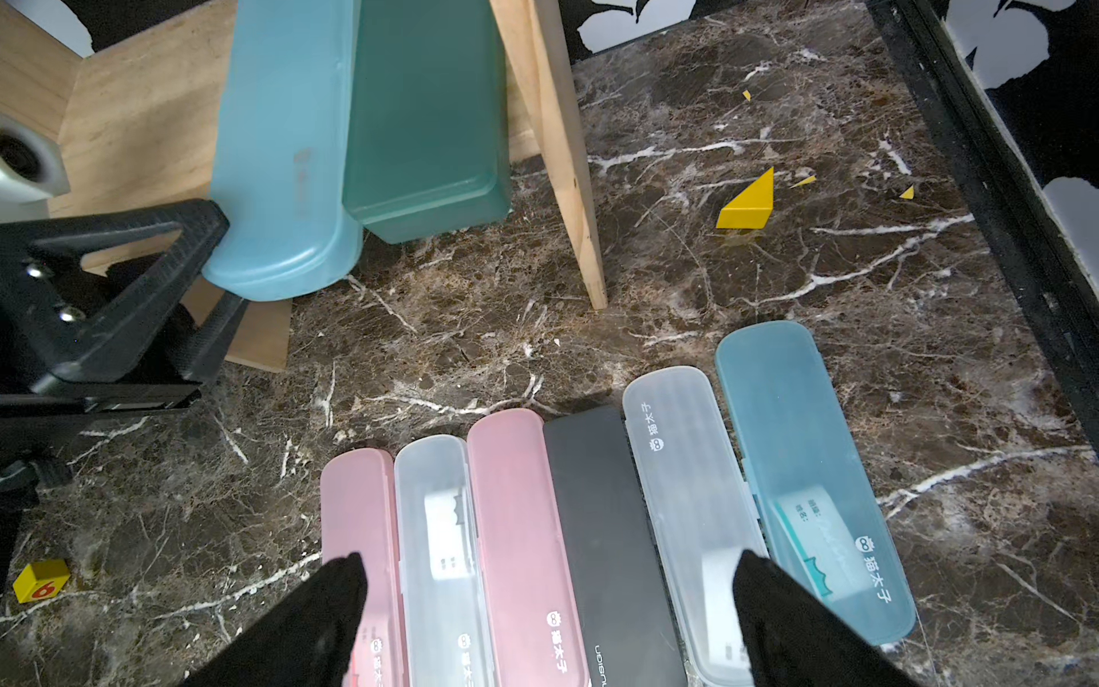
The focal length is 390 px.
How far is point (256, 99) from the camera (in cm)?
20.9
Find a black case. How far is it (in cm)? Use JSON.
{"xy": [631, 640], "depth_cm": 29.2}
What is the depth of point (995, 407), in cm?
28.4
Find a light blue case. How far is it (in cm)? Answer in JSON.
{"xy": [830, 542], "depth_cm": 27.2}
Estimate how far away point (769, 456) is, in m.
0.30
